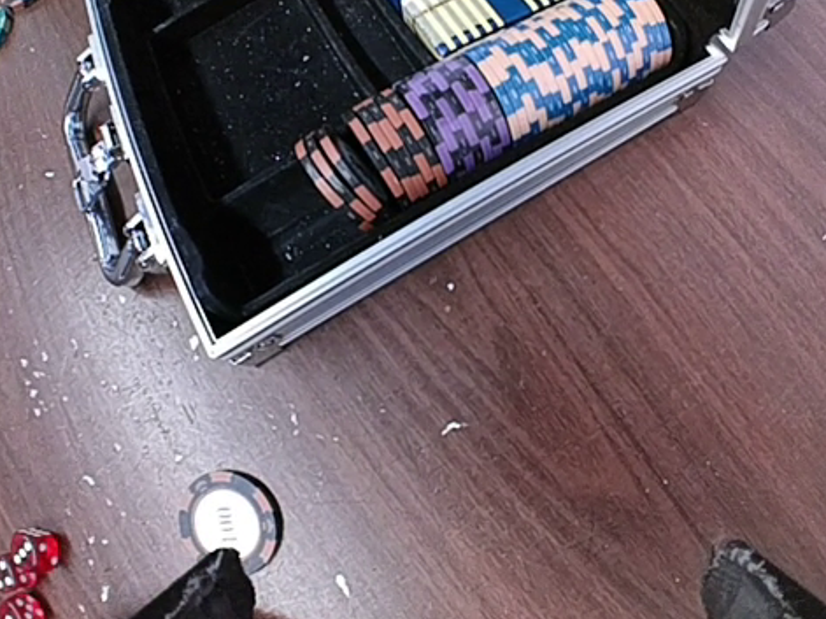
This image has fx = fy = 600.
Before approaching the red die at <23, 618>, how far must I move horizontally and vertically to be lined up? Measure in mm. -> left: 186 mm, down: 112 mm
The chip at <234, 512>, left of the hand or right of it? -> left
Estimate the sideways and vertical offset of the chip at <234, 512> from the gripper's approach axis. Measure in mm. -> left: 86 mm, down: 68 mm
